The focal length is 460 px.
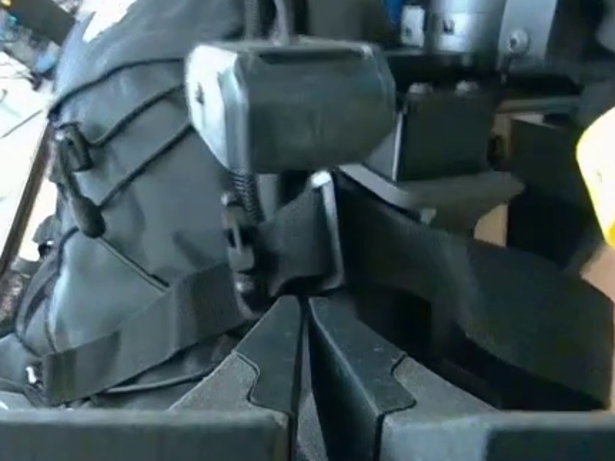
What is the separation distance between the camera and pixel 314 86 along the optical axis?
0.091 metres

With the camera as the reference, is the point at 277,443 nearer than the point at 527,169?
Yes

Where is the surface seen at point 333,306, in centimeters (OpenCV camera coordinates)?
(0.5, 1.6, 9.8)

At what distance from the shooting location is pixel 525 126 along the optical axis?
165 millimetres

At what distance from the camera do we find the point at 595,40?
0.114m

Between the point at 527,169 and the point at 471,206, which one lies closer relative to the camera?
the point at 471,206

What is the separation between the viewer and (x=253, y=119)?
0.287ft

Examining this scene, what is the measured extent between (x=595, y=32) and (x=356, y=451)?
4.23 inches

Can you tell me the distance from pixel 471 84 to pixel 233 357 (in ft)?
0.293

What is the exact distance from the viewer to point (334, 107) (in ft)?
0.303

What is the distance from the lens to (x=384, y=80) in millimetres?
96

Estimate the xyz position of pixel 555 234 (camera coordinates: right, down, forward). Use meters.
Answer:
(0.084, 0.002, 0.165)

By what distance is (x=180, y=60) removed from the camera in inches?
8.71

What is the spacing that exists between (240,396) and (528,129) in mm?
145

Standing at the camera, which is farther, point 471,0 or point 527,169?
point 527,169

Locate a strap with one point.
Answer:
[281,269]

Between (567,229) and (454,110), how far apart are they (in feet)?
0.245

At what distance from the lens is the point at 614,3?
10.8 centimetres
